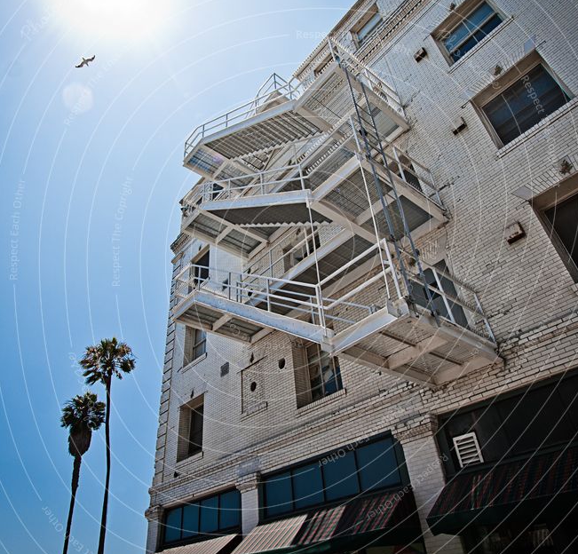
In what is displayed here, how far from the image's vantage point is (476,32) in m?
12.2

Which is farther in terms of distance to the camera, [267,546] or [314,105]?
[314,105]

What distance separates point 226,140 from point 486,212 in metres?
8.13

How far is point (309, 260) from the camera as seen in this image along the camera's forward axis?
1200cm

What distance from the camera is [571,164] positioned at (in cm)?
866

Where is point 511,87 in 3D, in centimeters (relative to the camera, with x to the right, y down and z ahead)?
(556, -472, 1081)

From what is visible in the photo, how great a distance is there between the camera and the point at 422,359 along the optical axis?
8279 millimetres

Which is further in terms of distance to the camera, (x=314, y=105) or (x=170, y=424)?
(x=170, y=424)

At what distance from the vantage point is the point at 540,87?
10.2 metres

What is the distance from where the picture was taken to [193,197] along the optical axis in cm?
1959

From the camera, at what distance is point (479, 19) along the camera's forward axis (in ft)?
40.3

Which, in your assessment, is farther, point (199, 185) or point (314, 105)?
point (199, 185)

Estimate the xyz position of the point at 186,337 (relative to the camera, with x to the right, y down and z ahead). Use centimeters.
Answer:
(-439, 262, 1885)

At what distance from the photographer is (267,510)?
11.7 metres

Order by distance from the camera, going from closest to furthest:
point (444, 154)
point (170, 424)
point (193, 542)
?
point (444, 154) → point (193, 542) → point (170, 424)

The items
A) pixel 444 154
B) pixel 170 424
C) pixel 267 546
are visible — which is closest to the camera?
pixel 267 546

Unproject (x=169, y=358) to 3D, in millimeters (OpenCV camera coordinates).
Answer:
(-5352, 3632, 19601)

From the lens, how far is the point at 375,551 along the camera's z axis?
28.2ft

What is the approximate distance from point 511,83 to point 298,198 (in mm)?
6084

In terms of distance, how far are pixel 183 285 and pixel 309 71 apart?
403 inches

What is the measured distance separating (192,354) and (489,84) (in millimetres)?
14364

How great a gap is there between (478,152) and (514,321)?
4.48m

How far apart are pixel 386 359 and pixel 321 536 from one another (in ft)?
12.1
